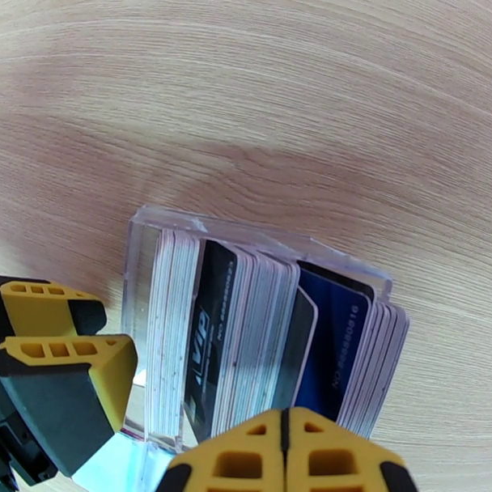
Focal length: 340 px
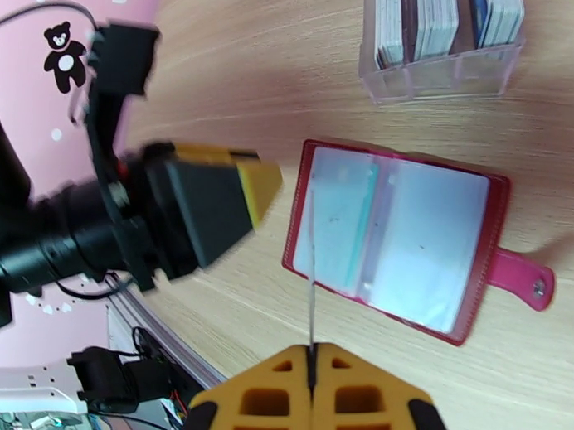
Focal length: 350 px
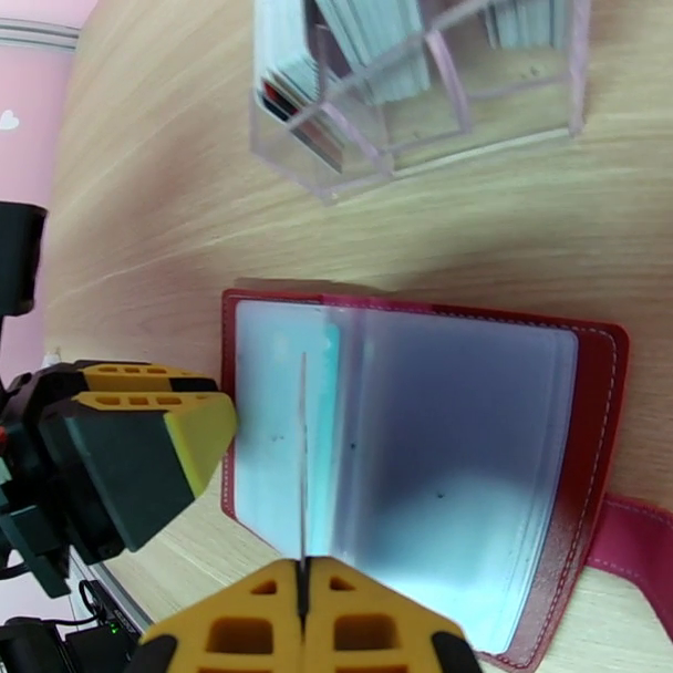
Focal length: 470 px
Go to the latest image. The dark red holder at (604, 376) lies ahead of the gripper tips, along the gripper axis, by 1.8cm.
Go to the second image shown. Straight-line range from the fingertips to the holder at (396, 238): 13.4cm.
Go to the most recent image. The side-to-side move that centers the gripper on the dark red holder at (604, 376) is 6.8cm to the right.
